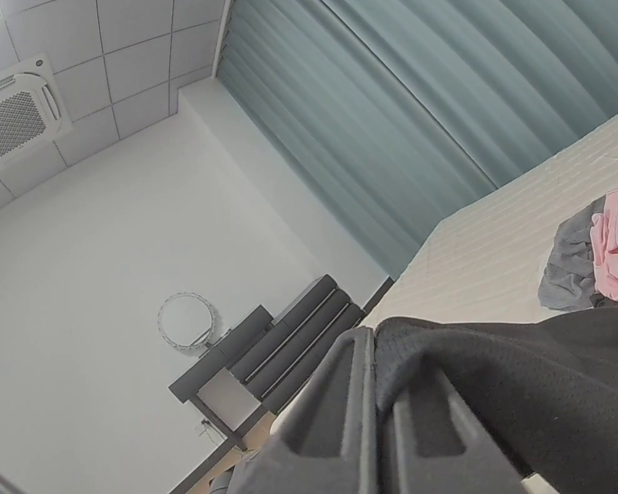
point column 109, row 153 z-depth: 3076 millimeters
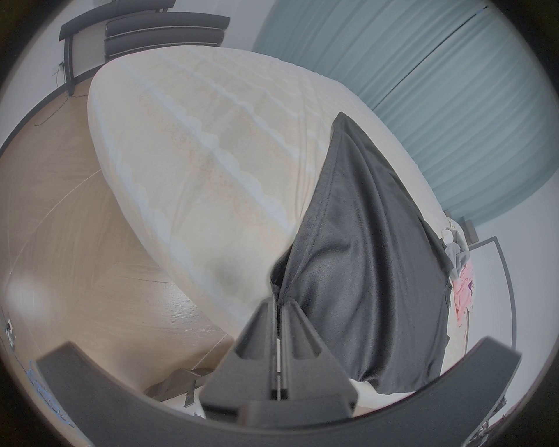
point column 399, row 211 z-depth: 238 millimeters
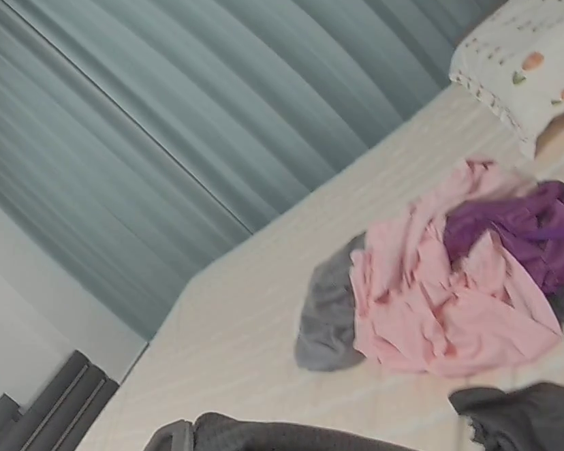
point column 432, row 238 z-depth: 516 millimeters
